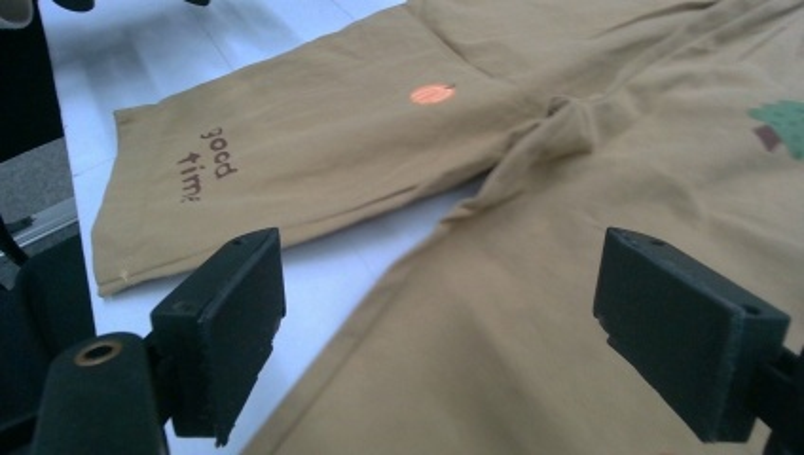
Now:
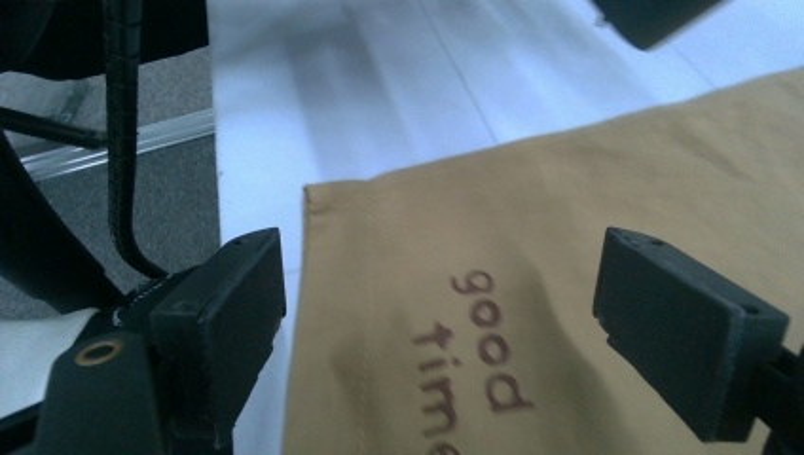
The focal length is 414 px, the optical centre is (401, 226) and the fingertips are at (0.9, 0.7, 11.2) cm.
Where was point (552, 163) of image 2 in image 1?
[260, 74]
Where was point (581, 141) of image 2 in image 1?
[276, 60]
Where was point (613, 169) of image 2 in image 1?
[290, 68]
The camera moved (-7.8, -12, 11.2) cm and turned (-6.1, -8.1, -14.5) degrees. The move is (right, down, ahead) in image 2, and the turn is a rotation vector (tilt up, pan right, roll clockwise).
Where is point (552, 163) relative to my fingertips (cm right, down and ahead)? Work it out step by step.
Match in image 1: (260, 74)
Lens distortion: small
With the camera's turn undone = (260, 74) rotated by (6.1, 8.1, 14.5) degrees = (365, 4)
Disparity in x = 365 - 552 = -187 px
Pixels from centre = 365 - 401 = -36 px
Depth = (focal length * move right - pixels from centre * move ahead) / disparity = (414 * (-7.8) - (-36) * 11.2) / (-187) = (-3229.2 - (-403.2)) / (-187) = -2826 / (-187) = 15.1 cm
Right of the camera = (x - centre x) * depth / focal length = (552 - 401) * 15.1 / 414 = 5.5 cm
Down from the camera = (y - centre y) * depth / focal length = (163 - 226) * 15.1 / 414 = -2.3 cm
From the fingertips = (right, down, depth) - fingertips = (5.5, -2.3, 15.1) - (0.9, 0.7, 11.2) = (4.6, -3.0, 3.9) cm
Between the fingers? no
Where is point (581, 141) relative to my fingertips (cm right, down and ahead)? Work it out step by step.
Match in image 1: (276, 60)
Lens distortion: small
With the camera's turn undone = (276, 60) rotated by (6.1, 8.1, 14.5) degrees = (384, -8)
Disparity in x = 384 - 581 = -197 px
Pixels from centre = 384 - 401 = -17 px
Depth = (focal length * move right - pixels from centre * move ahead) / disparity = (414 * (-7.8) - (-17) * 11.2) / (-197) = (-3229.2 - (-190.4)) / (-197) = -3038.8 / (-197) = 15.4 cm
Right of the camera = (x - centre x) * depth / focal length = (581 - 401) * 15.4 / 414 = 6.7 cm
Down from the camera = (y - centre y) * depth / focal length = (141 - 226) * 15.4 / 414 = -3.2 cm
From the fingertips = (right, down, depth) - fingertips = (6.7, -3.2, 15.4) - (0.9, 0.7, 11.2) = (5.8, -3.9, 4.2) cm
Between the fingers? no
